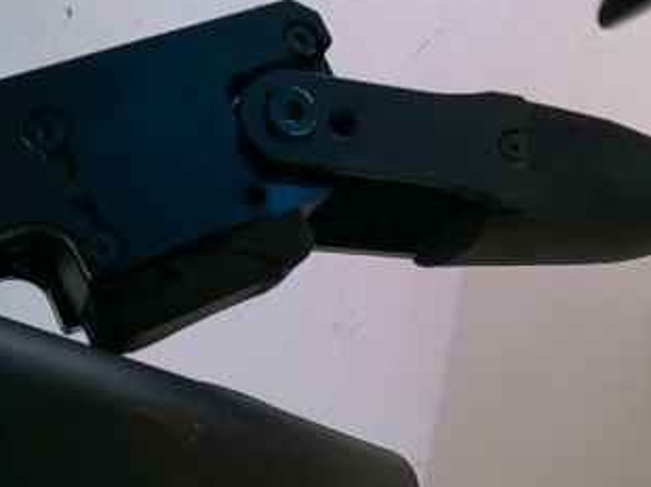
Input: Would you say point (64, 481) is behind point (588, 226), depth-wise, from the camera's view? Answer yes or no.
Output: No
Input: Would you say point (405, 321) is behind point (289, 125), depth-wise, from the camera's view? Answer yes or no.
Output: Yes
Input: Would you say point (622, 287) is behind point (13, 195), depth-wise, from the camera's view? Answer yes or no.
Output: Yes
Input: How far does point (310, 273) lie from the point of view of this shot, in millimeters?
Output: 371 mm
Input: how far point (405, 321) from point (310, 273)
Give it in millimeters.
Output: 117 mm
